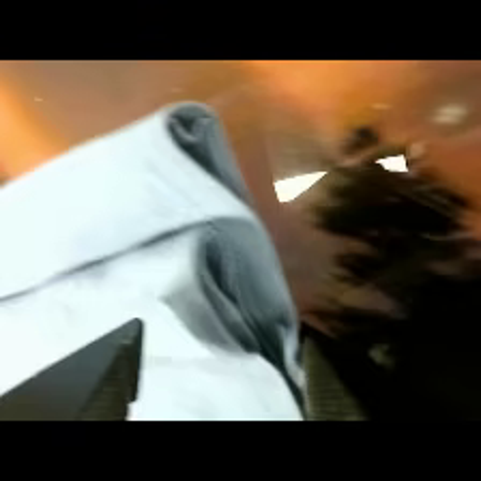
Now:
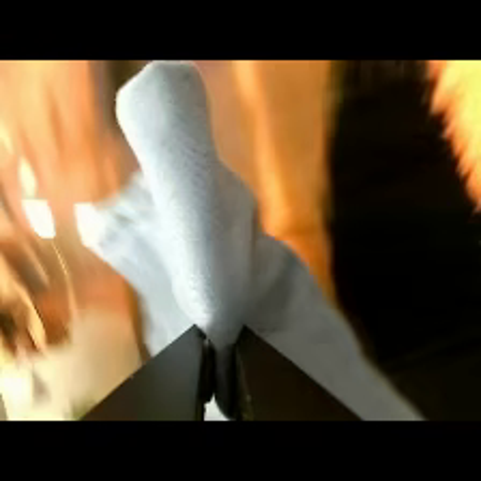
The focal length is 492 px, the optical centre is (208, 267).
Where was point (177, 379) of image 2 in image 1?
on the gripper
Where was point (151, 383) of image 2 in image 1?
on the gripper
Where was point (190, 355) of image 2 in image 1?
on the gripper
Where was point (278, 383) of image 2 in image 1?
on the gripper
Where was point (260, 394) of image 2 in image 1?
on the gripper
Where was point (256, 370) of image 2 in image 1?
on the gripper
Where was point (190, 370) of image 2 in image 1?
on the gripper
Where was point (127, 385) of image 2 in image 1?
on the gripper
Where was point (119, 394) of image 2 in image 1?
on the gripper
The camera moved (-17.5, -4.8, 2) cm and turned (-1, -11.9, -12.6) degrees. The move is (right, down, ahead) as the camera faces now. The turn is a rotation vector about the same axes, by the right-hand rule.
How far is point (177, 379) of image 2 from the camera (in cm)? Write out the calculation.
Match in image 1: it moves with the camera, so can't triangulate
Estimated depth ≈ 11.7 cm
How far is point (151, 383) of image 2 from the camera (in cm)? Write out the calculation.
Match in image 1: it moves with the camera, so can't triangulate
Estimated depth ≈ 11.5 cm
